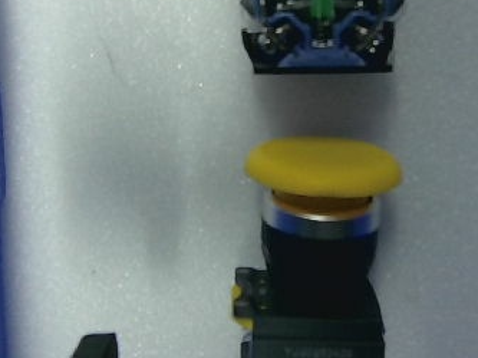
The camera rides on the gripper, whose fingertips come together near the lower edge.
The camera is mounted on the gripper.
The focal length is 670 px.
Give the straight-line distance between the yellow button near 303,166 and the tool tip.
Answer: Looks like 1.7 inches.
